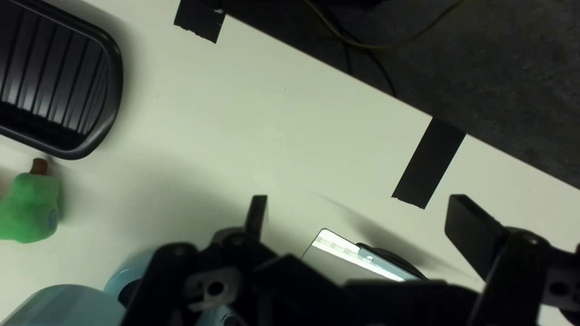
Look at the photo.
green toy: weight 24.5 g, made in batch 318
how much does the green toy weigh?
the green toy weighs 24.5 g.
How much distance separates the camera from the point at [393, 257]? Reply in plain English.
The estimated depth of the point at [393, 257] from the camera is 470 mm.
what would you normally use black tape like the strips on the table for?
it's normally used for sticking things down or marking out spots on a surface.
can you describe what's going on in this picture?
a gripper with dark fingers is held over a white table that has a ridged black tray, a green soft-looking toy and some light blue items on it. two pieces of black tape are stuck near the table's edge, and there's a shiny flat-topped object between the fingers. past the edge you can see a dark floor with some cables.
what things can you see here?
there's a black ridged tray, a green toy with a brown stem, some light blue objects, a shiny flat-topped object, black tape strips, a white table, a few cables and the dark gripper.
